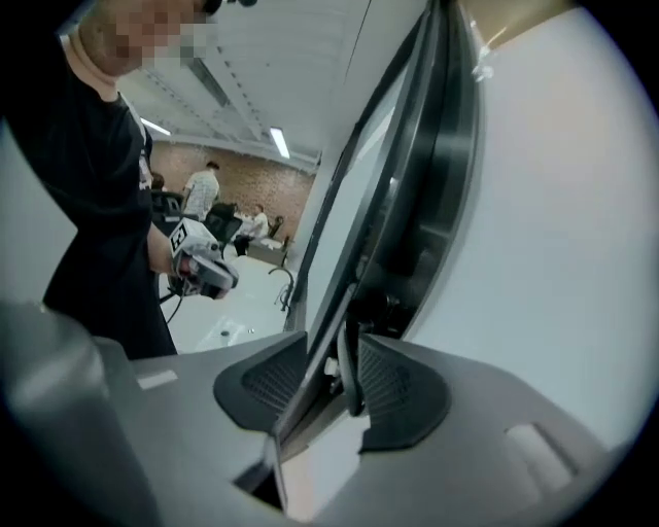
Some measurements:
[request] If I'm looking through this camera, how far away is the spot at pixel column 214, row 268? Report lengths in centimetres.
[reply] Roughly 25.2 centimetres.
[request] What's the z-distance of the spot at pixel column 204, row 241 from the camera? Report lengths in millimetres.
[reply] Roughly 273 millimetres.
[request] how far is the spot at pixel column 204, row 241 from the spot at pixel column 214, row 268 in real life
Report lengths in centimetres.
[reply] Roughly 7.5 centimetres.
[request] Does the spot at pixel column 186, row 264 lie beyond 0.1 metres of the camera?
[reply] Yes.
